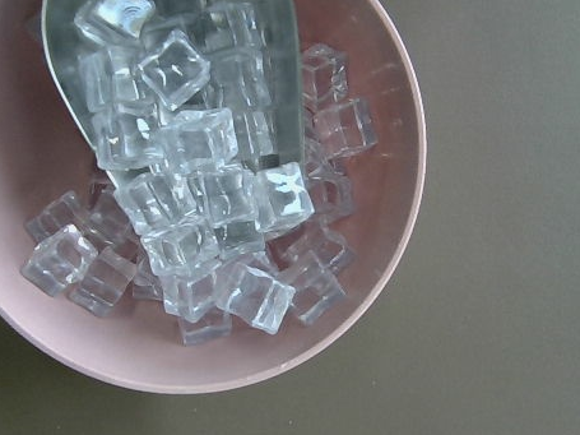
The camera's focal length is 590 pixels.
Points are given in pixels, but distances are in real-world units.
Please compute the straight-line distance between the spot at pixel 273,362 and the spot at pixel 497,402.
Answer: 0.175 meters.
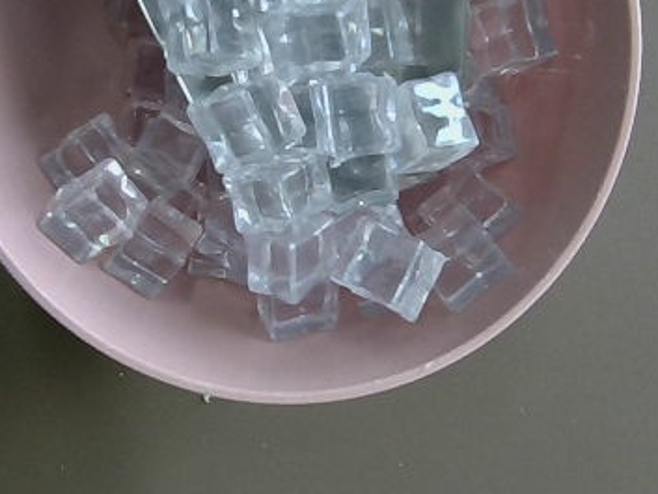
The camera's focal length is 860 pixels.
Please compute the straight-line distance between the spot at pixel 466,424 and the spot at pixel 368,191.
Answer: 0.136 meters.
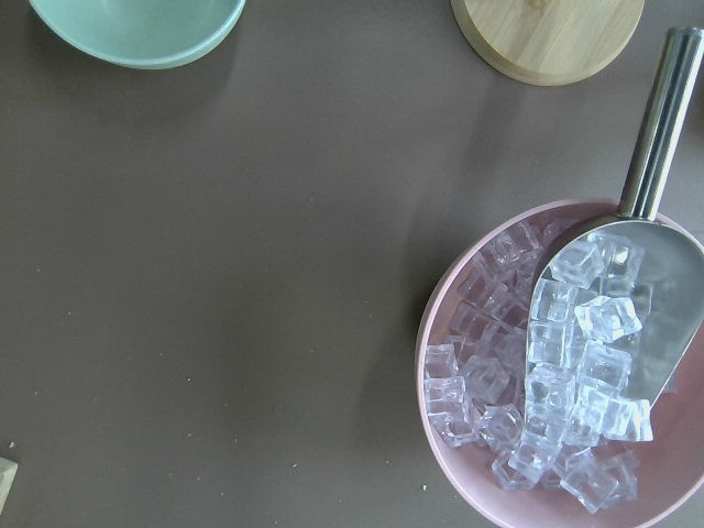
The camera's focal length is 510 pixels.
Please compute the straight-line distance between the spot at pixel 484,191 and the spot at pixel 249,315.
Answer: 0.193 meters.
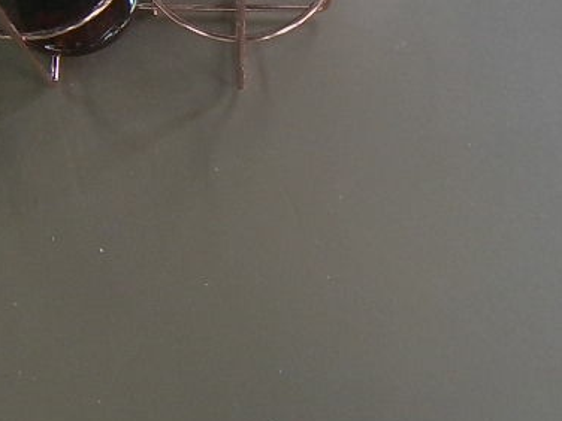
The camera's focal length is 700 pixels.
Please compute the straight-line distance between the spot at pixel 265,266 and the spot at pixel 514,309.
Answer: 0.126 meters.
